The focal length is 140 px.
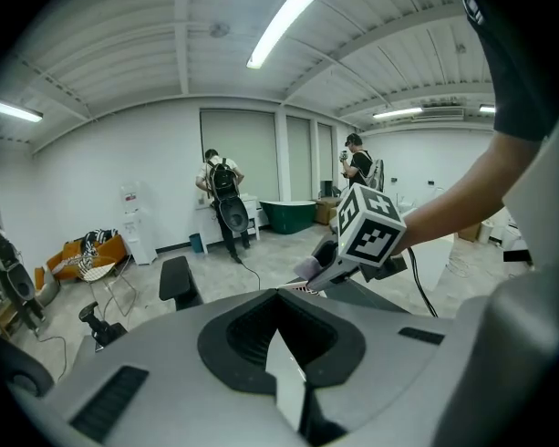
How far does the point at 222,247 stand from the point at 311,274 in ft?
7.503

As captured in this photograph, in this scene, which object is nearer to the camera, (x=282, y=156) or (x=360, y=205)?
(x=360, y=205)

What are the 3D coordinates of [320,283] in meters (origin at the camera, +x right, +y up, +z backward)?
(0.072, -0.105, -0.225)

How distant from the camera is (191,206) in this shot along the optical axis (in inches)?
88.65

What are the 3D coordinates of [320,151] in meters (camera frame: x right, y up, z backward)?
(1.143, 1.983, -3.486)

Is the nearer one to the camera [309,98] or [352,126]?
[309,98]

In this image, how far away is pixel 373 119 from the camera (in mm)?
3188

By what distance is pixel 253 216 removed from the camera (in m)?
2.320

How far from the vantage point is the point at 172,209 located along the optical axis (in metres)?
2.078

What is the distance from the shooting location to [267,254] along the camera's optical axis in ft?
6.567

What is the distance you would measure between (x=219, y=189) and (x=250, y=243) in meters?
1.101

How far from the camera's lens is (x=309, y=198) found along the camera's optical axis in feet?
11.953

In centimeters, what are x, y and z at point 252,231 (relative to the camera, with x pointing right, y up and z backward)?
(-49.7, -14.1, -246.2)

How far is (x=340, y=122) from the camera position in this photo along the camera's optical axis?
340.2 centimetres

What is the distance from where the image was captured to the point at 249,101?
2217 millimetres

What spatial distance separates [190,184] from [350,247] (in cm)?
270.7

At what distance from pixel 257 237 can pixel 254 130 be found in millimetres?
2208

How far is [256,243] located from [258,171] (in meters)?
1.532

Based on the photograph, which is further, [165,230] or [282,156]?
[282,156]

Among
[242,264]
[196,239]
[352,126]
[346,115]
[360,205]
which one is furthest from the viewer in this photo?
[352,126]

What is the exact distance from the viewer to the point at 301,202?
3037 millimetres

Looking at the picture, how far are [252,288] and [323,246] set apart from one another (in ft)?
4.430

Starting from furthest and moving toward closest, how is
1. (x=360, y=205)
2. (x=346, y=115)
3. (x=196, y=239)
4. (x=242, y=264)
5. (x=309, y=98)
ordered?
(x=346, y=115) > (x=309, y=98) > (x=196, y=239) > (x=242, y=264) > (x=360, y=205)
